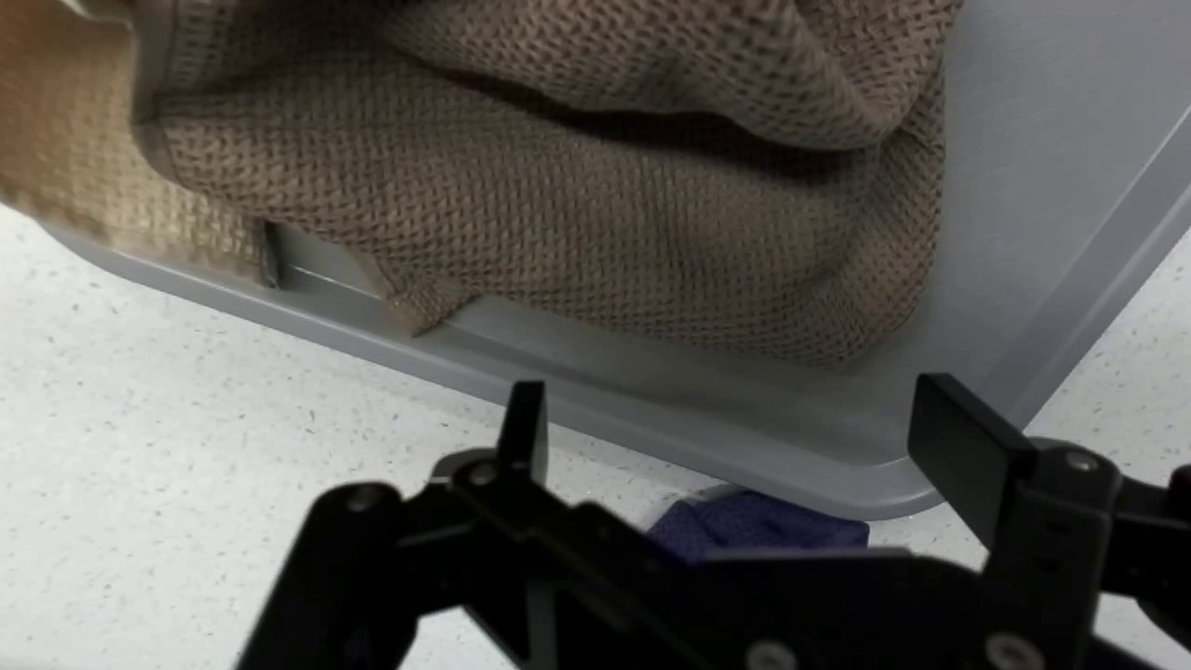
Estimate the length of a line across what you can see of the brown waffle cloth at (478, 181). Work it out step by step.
Real span ≈ 24.5 cm
Edges: (177, 181), (940, 181)
Span in pixels = 940 − 177 = 763 px
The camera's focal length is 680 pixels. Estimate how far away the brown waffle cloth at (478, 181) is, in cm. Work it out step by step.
Depth = focal length × real span ÷ span in pixels = 680 × 24.5 ÷ 763 = 21.8 cm
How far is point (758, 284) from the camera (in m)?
0.23
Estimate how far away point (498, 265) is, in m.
0.23
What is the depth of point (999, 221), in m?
0.27
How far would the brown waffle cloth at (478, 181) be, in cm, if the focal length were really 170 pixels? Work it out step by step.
Depth = focal length × real span ÷ span in pixels = 170 × 24.5 ÷ 763 = 5.5 cm
